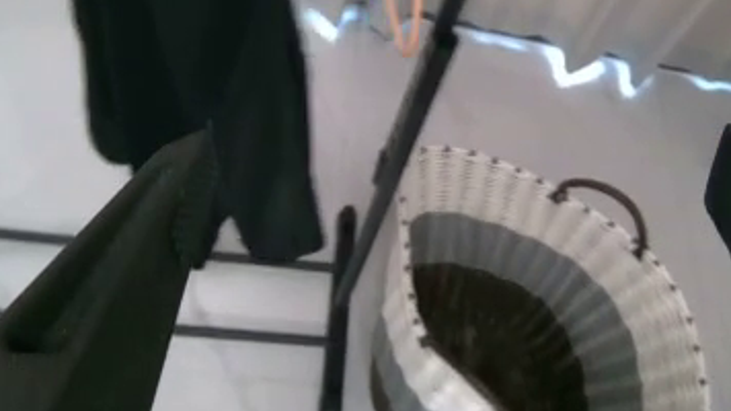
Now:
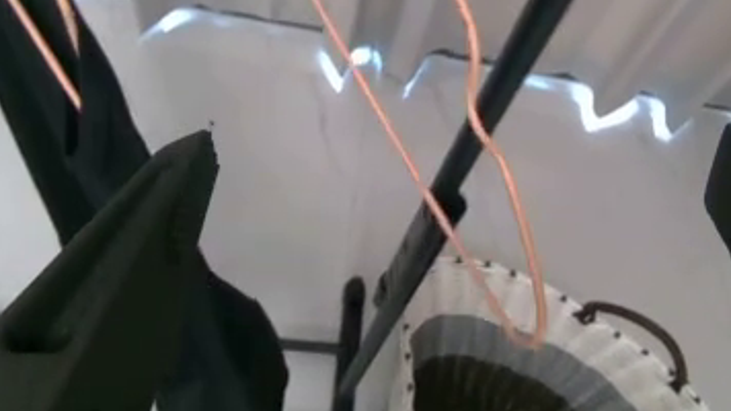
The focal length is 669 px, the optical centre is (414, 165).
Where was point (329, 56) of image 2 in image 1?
[320, 15]
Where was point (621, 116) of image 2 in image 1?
[589, 74]
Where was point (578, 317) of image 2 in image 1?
[552, 198]
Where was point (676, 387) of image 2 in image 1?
[639, 254]
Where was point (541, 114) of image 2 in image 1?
[517, 72]
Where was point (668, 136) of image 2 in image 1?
[631, 93]
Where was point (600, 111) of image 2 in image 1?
[570, 69]
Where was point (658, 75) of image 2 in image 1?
[620, 37]
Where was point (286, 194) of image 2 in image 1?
hidden
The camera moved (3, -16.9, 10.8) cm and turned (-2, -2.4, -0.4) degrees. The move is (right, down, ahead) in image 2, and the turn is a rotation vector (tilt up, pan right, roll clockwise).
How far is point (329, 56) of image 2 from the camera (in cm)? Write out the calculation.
Same point in image 1: (320, 15)
Lens distortion: small
Without the rotation = (320, 15) rotated by (2, 2.4, 0.4) degrees = (349, -9)
Parallax in y = -9 - 56 = -65 px
Pixels from centre = -9 - 165 = -174 px
Depth = (focal length * move down - pixels from centre * move ahead) / parallax = (669 * (-16.9) - (-174) * 10.8) / (-65) = (-11306.1 - (-1879.2)) / (-65) = -9426.9 / (-65) = 145.0 cm
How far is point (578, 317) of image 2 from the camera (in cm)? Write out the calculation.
Same point in image 1: (552, 198)
Lens distortion: small
Without the rotation = (552, 198) rotated by (2, 2.4, 0.4) degrees = (581, 176)
Parallax in y = 176 - 317 = -141 px
Pixels from centre = 176 - 165 = 11 px
Depth = (focal length * move down - pixels from centre * move ahead) / parallax = (669 * (-16.9) - 11 * 10.8) / (-141) = (-11306.1 - 118.8) / (-141) = -11424.9 / (-141) = 81.0 cm
